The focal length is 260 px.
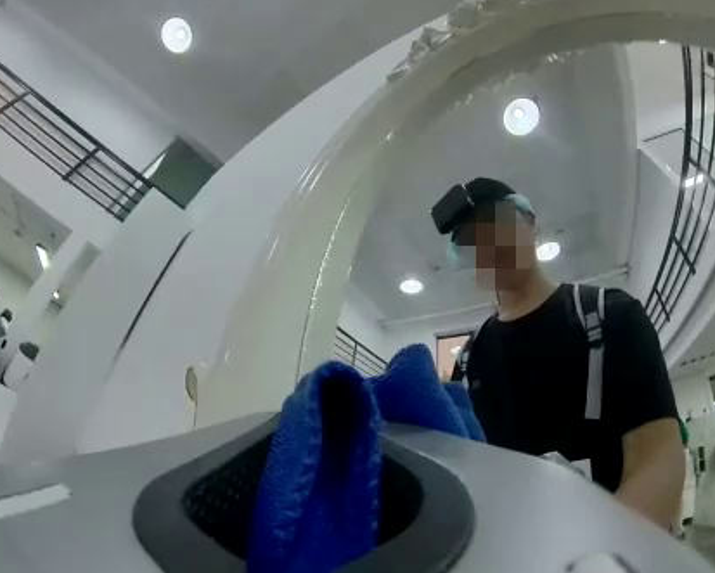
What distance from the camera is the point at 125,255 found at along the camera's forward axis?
0.748 metres

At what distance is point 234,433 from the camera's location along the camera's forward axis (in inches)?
3.24

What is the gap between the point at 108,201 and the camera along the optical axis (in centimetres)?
251.1

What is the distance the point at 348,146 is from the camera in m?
0.236

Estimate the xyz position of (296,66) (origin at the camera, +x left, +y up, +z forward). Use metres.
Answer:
(0.733, 3.131, 2.972)

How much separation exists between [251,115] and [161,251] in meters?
3.756

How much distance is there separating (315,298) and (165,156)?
4.656 metres

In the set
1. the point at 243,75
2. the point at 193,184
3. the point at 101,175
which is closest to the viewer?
the point at 101,175

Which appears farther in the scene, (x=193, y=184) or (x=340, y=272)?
(x=193, y=184)

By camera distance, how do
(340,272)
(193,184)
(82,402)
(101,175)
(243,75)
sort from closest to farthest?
(340,272) < (82,402) < (101,175) < (243,75) < (193,184)

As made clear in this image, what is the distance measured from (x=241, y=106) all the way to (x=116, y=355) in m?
4.185

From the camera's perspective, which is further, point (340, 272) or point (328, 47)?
point (328, 47)

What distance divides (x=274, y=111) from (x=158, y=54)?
80.00 inches

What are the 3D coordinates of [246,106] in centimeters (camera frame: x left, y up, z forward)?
(163.1, 284.3, 333.4)

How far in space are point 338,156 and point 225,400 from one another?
221 mm

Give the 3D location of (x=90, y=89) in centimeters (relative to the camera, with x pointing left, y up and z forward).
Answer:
(383.6, 303.0, 205.6)

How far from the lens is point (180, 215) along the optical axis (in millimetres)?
977

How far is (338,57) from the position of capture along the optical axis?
292.5 cm

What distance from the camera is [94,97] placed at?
2.131 metres

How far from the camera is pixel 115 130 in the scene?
248.7 cm

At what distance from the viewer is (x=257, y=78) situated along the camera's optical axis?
302.1 centimetres

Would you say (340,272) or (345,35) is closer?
(340,272)

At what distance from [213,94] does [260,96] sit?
0.752 metres
